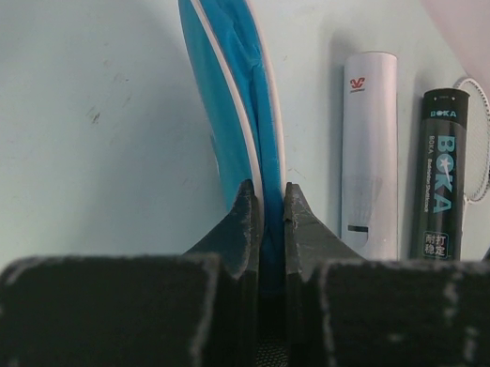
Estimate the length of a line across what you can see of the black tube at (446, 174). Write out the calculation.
Physical size ≈ 6.5 cm
Edges: (417, 172), (463, 176)
Apparent size = √((463 − 417)² + (176 − 172)²) = 46 px
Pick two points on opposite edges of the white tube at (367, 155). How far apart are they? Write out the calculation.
Physical size ≈ 6.2 cm
Edges: (343, 155), (396, 155)
Apparent size = 396 − 343 = 53 px
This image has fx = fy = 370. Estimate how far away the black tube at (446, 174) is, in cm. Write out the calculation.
Distance = focal length × physical size / apparent size = 370 × 6.5 / 46 = 52.3 cm
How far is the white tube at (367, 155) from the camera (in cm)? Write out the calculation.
Distance = focal length × physical size / apparent size = 370 × 6.2 / 53 = 43.3 cm
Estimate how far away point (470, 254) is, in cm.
66.9
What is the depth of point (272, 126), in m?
0.13
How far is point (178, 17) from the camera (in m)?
0.34
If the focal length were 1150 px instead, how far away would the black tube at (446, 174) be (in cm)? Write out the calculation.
Distance = focal length × physical size / apparent size = 1150 × 6.5 / 46 = 162.5 cm
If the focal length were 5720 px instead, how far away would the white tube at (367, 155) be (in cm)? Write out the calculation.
Distance = focal length × physical size / apparent size = 5720 × 6.2 / 53 = 669.1 cm
